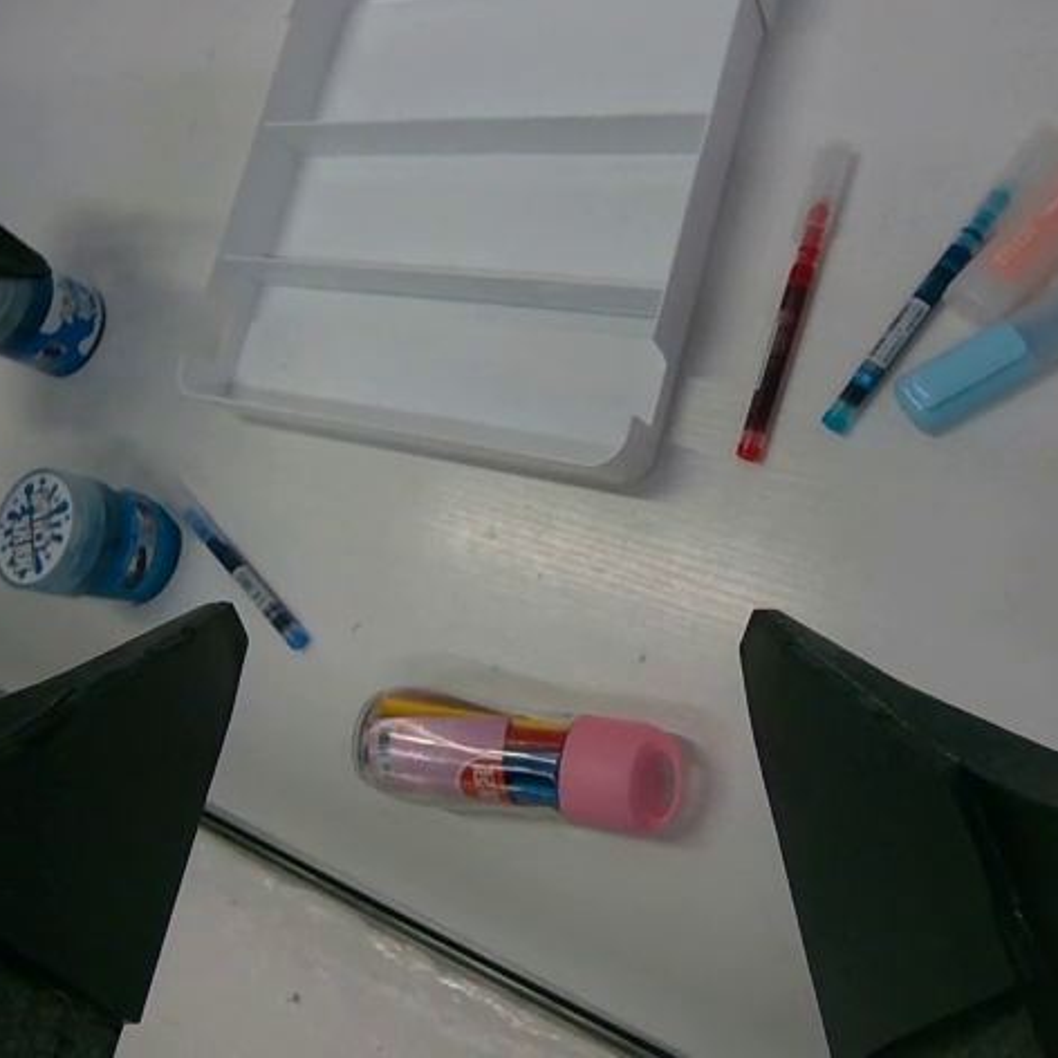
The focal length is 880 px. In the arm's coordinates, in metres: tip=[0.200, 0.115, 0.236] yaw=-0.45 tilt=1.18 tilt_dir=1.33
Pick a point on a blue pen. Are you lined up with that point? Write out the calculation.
Blue pen: pixel (1043, 151)
Going straight down, the gripper lands at: (764, 694)
Error right in the picture ≈ 0.121 m
Error up in the picture ≈ 0.205 m
Picture right, in the arm's axes = (cos(yaw), sin(yaw)) = (cos(-0.45), sin(-0.45)) = (0.900, -0.435)
Picture up, in the arm's axes = (-sin(yaw), cos(yaw)) = (0.435, 0.900)
Move = error right · picture right + error up · picture up = 0.121 · (0.900, -0.435) + 0.205 · (0.435, 0.900) = (0.198, 0.132) m
Target = tip + move = (0.200, 0.115) + (0.198, 0.132) = (0.398, 0.247) m
Length of the move = √(0.198² + 0.132²) = 0.238 m
Lined up (within 0.02 m)? 0.238 ≥ 0.02, so no
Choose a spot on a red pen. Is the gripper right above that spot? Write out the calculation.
Red pen: pixel (839, 160)
Going straight down, the gripper lands at: (764, 694)
Error right in the picture ≈ 0.047 m
Error up in the picture ≈ 0.223 m
Picture right, in the arm's axes = (cos(yaw), sin(yaw)) = (cos(-0.45), sin(-0.45)) = (0.900, -0.435)
Picture up, in the arm's axes = (-sin(yaw), cos(yaw)) = (0.435, 0.900)
Move = error right · picture right + error up · picture up = 0.047 · (0.900, -0.435) + 0.223 · (0.435, 0.900) = (0.139, 0.180) m
Target = tip + move = (0.200, 0.115) + (0.139, 0.180) = (0.339, 0.295) m
Length of the move = √(0.139² + 0.180²) = 0.227 m
Lined up (within 0.02 m)? 0.227 ≥ 0.02, so no
